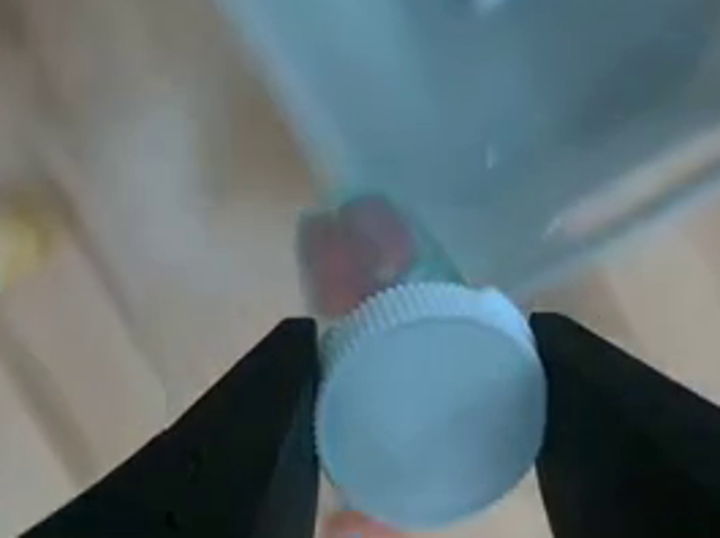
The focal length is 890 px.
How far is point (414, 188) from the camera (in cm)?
28.2
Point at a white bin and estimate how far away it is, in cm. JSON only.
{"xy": [539, 120], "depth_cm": 27.9}
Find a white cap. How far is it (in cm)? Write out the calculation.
Location: (430, 411)
Edge pixels: (430, 283), (430, 528)
Apparent size = 528 − 283 = 245 px
Physical size ≈ 2.6 cm
Distance = focal length × physical size / apparent size = 890 × 2.6 / 245 = 9.4 cm
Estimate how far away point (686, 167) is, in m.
0.23
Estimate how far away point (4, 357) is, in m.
0.29
